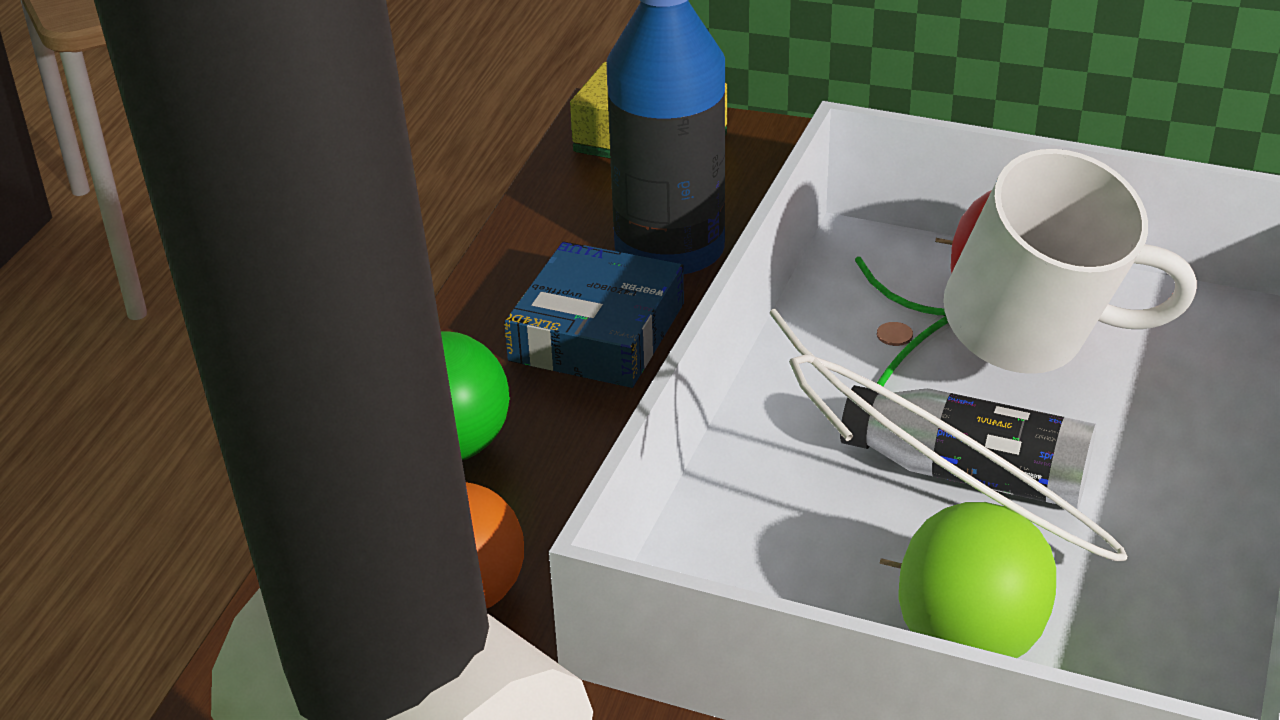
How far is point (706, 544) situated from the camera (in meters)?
0.840

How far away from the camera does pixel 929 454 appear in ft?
2.459

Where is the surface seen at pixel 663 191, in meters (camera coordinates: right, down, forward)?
(0.013, -0.095, 0.986)

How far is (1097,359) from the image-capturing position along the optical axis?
94.3 cm

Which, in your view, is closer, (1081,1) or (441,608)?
(441,608)

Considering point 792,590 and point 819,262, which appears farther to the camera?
point 819,262

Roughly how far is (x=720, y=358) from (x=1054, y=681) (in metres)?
0.288

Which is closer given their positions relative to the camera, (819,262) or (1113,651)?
(1113,651)

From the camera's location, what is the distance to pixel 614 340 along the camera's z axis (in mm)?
927

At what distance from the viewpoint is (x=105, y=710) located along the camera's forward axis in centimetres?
195.9

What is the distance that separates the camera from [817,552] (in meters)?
0.833

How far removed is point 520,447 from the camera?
904mm

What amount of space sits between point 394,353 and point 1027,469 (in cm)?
44.4

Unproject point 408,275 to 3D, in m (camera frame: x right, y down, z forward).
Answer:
(-0.062, -0.022, 0.466)

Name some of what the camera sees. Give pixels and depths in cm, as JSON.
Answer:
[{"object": "mug", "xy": [1041, 293], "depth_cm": 82.5}]

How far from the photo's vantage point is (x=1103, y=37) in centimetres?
132.6

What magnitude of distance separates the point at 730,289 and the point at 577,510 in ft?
0.612

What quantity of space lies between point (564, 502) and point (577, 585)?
13.1 cm
